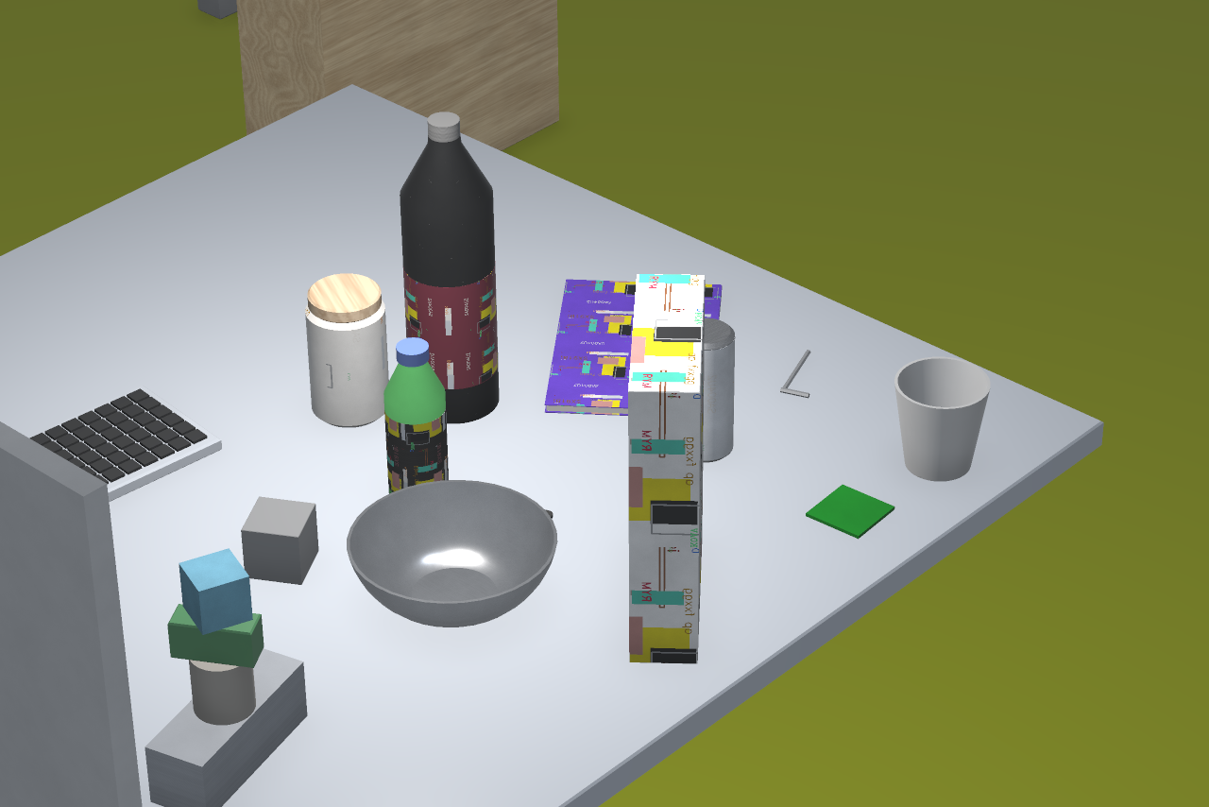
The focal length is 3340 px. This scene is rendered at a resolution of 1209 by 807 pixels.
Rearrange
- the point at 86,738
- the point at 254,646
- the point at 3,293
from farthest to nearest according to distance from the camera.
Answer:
the point at 3,293
the point at 254,646
the point at 86,738

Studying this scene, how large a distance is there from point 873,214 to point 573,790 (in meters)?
2.341

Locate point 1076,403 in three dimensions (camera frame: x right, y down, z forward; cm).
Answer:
(64.5, -0.1, 456.6)

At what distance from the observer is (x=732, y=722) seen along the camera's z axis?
3994mm

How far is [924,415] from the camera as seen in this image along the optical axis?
309.9 centimetres

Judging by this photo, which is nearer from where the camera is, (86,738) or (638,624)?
(86,738)

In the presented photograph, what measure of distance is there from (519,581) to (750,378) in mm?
416

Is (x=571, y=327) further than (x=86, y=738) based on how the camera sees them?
Yes

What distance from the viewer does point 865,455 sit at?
125.46 inches

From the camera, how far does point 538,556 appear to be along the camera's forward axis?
2998 mm

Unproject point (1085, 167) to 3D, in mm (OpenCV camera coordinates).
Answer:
(737, -361, 5110)

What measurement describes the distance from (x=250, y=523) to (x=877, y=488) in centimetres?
59.2

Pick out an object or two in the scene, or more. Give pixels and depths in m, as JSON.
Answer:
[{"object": "tile", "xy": [850, 511], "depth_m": 3.103}]

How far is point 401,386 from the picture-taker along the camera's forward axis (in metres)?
3.048

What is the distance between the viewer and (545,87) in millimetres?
5185

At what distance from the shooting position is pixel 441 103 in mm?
5011

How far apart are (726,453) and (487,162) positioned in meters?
0.631

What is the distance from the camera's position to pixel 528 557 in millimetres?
3011
